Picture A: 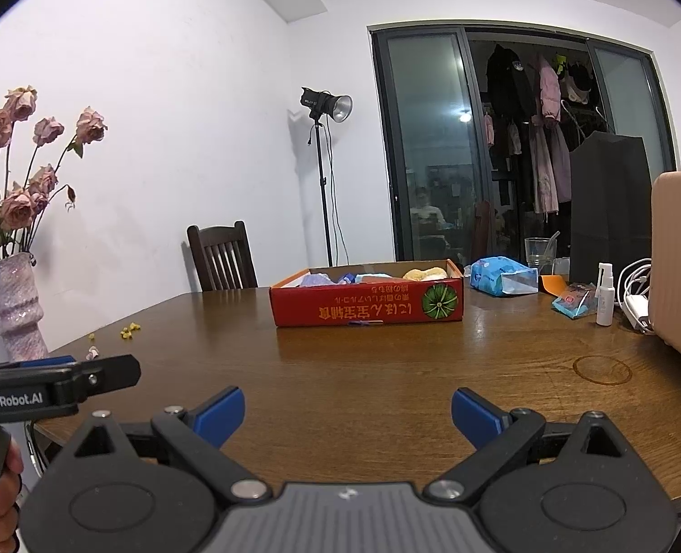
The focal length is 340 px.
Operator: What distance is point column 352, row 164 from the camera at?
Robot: Point column 352, row 164 appears at a camera distance of 209.2 centimetres.
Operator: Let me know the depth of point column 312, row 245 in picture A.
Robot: Looking through the camera, point column 312, row 245 in picture A is about 227.3 centimetres away.
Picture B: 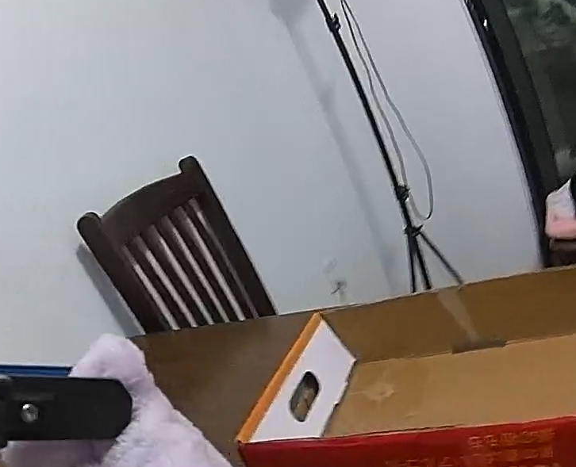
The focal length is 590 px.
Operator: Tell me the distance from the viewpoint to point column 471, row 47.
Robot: From the viewpoint of this photo, point column 471, row 47 is 175.6 centimetres away.
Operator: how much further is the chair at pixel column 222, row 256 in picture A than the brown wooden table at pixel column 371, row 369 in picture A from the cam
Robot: The difference in camera distance, the chair at pixel column 222, row 256 in picture A minus the brown wooden table at pixel column 371, row 369 in picture A, is 91.8 centimetres.
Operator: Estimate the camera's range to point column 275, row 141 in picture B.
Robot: The z-distance from the camera to point column 275, row 141 in picture B is 172.0 centimetres.
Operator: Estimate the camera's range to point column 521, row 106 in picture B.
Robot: Point column 521, row 106 in picture B is at a depth of 180.1 centimetres.
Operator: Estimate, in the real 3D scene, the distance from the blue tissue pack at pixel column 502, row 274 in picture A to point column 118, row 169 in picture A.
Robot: Straight-line distance, the blue tissue pack at pixel column 502, row 274 in picture A to point column 118, row 169 in picture A: 105.6 centimetres.
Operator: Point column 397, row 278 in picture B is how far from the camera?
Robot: The distance from the camera to point column 397, row 278 in picture B comes out to 216.2 centimetres.
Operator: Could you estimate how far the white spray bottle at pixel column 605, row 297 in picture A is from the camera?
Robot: Measured from the camera, the white spray bottle at pixel column 605, row 297 in picture A is 39.1 centimetres away.
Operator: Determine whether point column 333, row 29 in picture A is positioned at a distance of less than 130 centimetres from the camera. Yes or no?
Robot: No.
